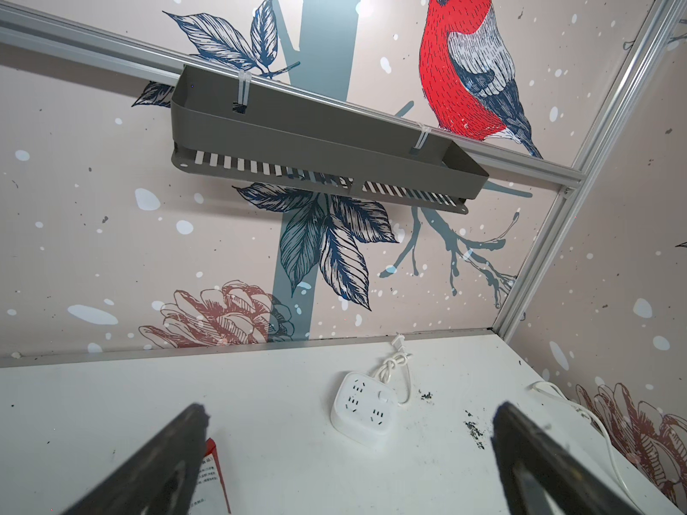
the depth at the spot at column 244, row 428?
Approximately 42.5 cm.
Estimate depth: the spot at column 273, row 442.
Approximately 41.7 cm.
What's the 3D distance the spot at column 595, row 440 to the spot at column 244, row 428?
Approximately 64.3 cm.
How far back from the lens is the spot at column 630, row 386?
Approximately 56.9 cm.
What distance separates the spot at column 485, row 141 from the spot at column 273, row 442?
Approximately 62.2 cm.
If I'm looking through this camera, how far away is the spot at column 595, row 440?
Approximately 55.1 cm.
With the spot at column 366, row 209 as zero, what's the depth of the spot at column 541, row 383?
Approximately 8.7 cm.
